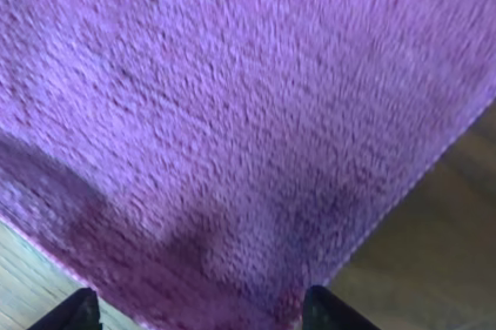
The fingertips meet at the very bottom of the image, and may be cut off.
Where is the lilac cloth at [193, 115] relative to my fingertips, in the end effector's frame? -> 0.1 centimeters left, 4.2 centimeters up and 3.3 centimeters forward
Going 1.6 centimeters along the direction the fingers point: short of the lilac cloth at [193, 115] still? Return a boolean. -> True
